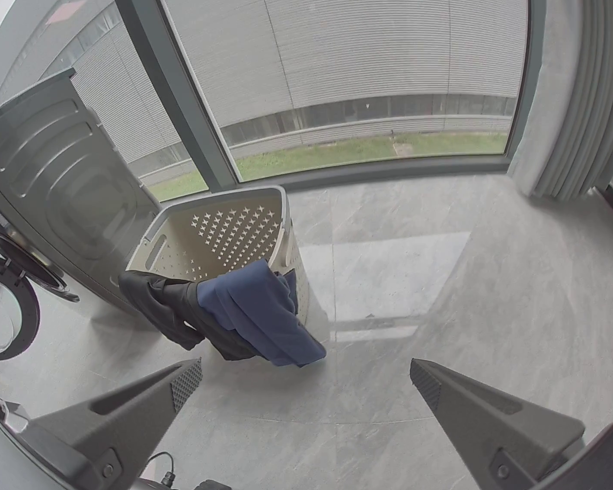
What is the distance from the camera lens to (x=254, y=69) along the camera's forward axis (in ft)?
2.35

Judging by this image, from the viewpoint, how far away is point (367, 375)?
20.21 inches

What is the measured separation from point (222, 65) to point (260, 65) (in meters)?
0.15

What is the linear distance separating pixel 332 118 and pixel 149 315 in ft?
3.11

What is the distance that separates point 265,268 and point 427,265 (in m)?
0.58

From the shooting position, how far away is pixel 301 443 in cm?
43.1

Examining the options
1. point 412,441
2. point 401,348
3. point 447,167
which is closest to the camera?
point 412,441

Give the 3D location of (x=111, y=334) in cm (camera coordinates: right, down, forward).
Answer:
(-85.1, 39.1, 73.5)

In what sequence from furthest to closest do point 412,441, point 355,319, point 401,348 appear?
point 355,319 > point 401,348 > point 412,441

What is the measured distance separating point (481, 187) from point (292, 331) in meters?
1.04

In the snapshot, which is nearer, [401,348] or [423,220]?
[401,348]

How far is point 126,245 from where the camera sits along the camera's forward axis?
1.927 ft

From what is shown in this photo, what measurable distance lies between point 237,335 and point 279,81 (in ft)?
2.92

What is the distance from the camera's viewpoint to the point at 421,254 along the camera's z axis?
71.1 cm

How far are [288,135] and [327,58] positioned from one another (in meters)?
0.36

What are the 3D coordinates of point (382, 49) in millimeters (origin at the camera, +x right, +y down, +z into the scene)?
(284, -722, 645)

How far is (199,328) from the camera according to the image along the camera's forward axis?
41.7 cm

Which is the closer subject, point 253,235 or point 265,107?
point 253,235

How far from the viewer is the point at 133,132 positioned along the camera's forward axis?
0.85 metres

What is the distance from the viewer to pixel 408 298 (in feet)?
2.05

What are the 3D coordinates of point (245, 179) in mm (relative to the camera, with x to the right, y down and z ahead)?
(-316, -344, 1116)

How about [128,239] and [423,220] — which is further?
[423,220]

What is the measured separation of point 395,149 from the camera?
977 mm
